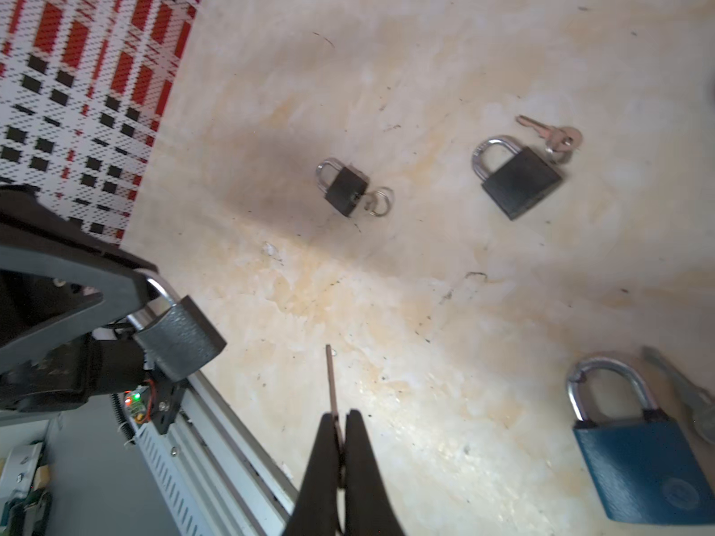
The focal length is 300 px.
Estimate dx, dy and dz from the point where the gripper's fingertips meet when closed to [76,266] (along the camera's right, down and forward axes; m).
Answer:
(-0.102, -0.049, 0.015)

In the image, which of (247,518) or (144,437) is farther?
(144,437)

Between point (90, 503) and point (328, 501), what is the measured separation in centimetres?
61.6

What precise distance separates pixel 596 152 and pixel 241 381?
325 mm

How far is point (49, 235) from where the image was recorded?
4.62 inches

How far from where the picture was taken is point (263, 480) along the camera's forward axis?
0.268 metres

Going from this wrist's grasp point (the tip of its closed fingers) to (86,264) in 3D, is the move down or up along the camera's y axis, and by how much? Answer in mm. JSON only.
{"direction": "up", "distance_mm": 50}

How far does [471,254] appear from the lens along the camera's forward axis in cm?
20.1

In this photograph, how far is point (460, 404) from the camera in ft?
0.626

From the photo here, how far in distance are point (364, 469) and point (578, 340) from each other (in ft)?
0.489

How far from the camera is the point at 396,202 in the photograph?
237 mm

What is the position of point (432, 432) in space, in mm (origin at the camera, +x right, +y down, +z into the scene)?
(47, 98, 196)

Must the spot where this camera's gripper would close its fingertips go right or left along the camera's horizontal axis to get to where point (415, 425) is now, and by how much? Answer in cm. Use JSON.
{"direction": "right", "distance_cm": 4.6}

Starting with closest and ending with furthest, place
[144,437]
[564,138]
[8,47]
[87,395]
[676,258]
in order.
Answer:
[676,258]
[564,138]
[87,395]
[144,437]
[8,47]

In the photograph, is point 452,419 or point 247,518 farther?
point 247,518

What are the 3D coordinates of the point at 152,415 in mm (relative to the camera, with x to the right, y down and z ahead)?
(-256, 172, 359)

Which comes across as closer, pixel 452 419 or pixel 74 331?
pixel 74 331

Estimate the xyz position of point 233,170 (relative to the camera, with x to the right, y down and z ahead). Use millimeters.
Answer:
(-160, -118, 372)

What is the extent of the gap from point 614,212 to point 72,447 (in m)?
0.799

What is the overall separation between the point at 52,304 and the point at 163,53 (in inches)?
24.88

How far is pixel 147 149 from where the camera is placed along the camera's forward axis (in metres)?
0.581

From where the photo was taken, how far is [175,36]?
564 millimetres

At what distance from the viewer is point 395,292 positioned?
0.225m

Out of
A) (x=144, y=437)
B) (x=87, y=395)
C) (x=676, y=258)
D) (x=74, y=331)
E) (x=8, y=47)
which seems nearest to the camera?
(x=74, y=331)

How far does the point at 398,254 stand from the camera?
229mm

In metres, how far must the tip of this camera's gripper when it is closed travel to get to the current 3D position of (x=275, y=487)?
0.212

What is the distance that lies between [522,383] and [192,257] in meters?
0.390
